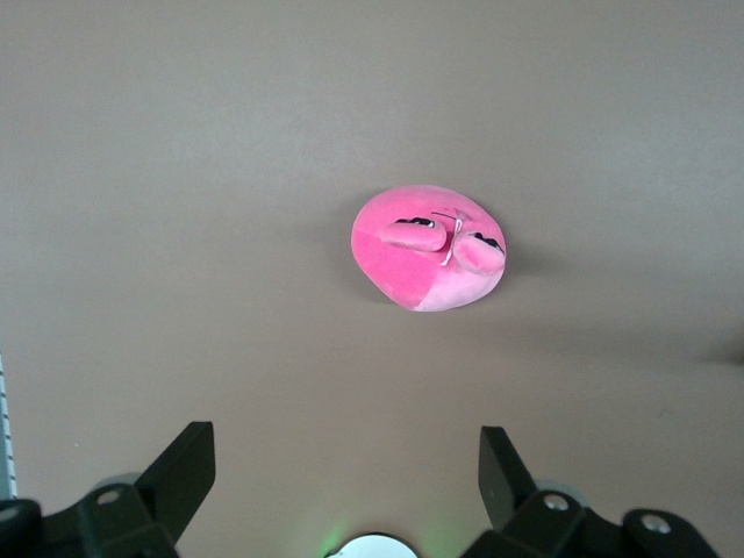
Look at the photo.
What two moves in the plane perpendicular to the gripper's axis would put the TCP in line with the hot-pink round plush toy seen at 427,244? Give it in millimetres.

60 millimetres to the right / 76 millimetres up

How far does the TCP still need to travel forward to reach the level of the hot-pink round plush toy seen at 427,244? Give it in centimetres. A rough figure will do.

roughly 28 centimetres

